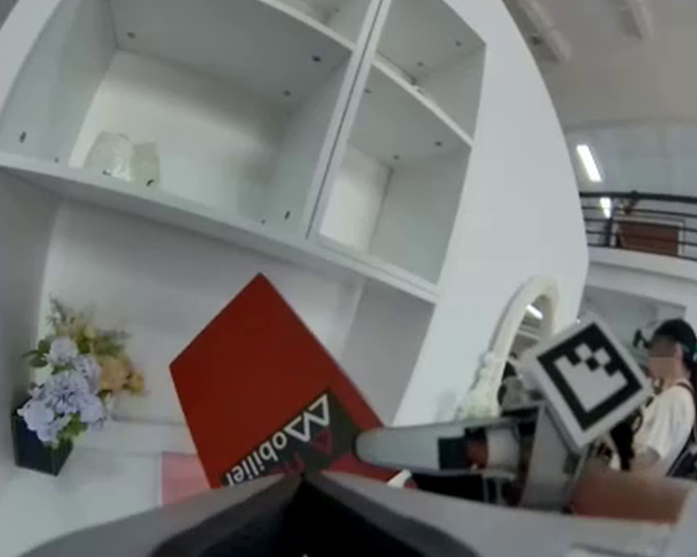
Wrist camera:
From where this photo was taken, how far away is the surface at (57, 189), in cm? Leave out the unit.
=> 29.6
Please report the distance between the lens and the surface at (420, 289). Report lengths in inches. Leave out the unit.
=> 20.6
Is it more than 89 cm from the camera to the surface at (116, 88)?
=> No
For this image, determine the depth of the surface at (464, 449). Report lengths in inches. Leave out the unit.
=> 5.9
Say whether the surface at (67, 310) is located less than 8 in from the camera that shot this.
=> No
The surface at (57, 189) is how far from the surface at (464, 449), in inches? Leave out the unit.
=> 22.5
